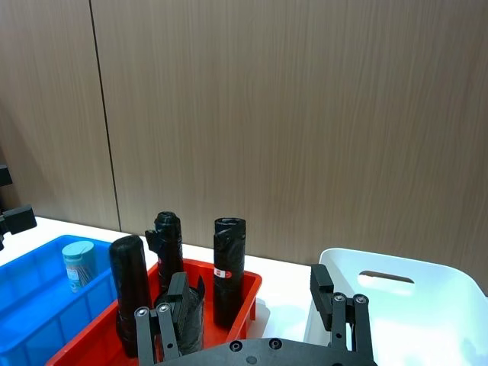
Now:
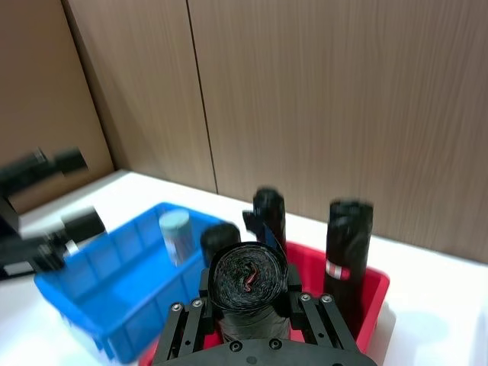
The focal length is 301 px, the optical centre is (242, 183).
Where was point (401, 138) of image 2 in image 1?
[269, 176]
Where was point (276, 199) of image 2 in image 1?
[173, 219]
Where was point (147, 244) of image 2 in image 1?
[46, 277]
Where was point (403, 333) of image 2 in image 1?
[275, 322]
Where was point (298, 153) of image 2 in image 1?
[194, 189]
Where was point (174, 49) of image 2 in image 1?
[83, 96]
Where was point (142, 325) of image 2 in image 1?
[42, 343]
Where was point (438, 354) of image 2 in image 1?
[297, 331]
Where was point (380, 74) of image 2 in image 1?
[252, 129]
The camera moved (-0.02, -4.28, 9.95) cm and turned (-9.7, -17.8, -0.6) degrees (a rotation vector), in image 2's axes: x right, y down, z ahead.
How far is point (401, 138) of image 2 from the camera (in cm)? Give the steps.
Match in image 1: (269, 176)
Lens distortion: small
Corrected for the turn = (269, 176) rotated by (9.7, 17.8, 0.6) degrees = (371, 122)
Disparity in x = 371 - 401 = -30 px
Pixels from centre = 371 - 242 = 129 px
Depth = (focal length * move right - pixels from centre * move ahead) / disparity = (301 * (-0.02) - 129 * 9.95) / (-30) = (-6.02 - 1283.55) / (-30) = -1289.57 / (-30) = 43.0 cm
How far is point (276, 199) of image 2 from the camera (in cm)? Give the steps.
Match in image 1: (173, 219)
Lens distortion: small
Corrected for the turn = (173, 219) rotated by (9.7, 17.8, 0.6) degrees = (268, 167)
Disparity in y = 167 - 199 = -32 px
Pixels from centre = 167 - 183 = -16 px
Depth = (focal length * move down - pixels from centre * move ahead) / disparity = (301 * (-4.28) - (-16) * 9.95) / (-32) = (-1288.28 - (-159.2)) / (-32) = -1129.08 / (-32) = 35.3 cm
